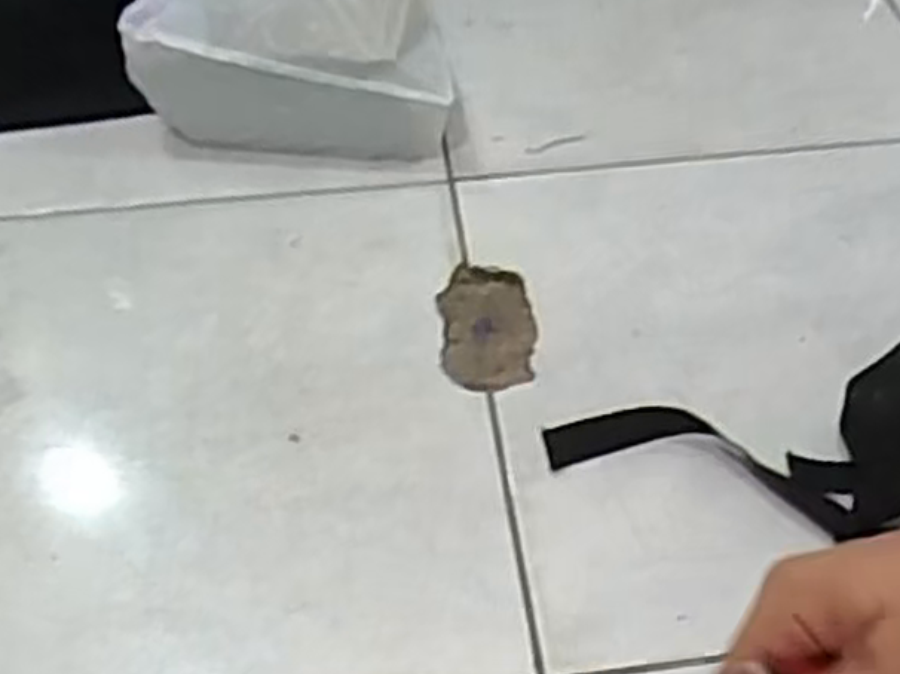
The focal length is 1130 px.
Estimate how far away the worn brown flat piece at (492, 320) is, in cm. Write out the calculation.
Endpoints: (487, 267), (487, 394)
True size ≈ 8.0 cm
Apparent size = 394 − 267 = 127 px
Distance = focal length × true size / apparent size = 1130 × 8.0 / 127 = 71.2 cm
